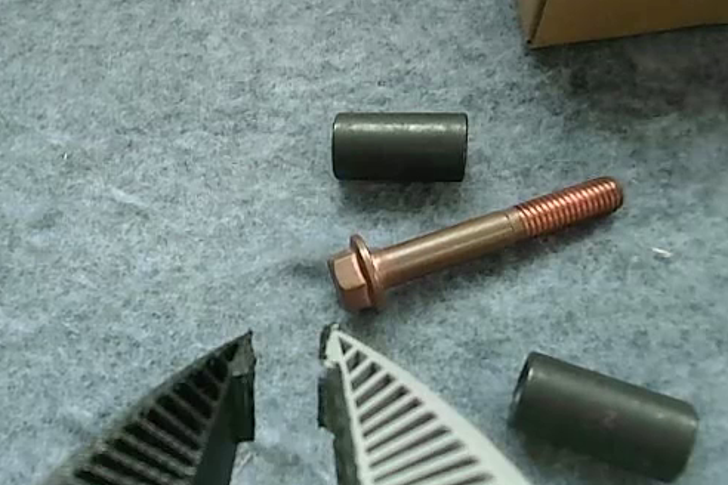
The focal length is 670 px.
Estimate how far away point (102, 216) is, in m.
0.20
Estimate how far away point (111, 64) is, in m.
0.21
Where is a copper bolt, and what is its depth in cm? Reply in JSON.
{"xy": [366, 274], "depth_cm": 16.0}
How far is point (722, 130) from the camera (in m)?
0.17
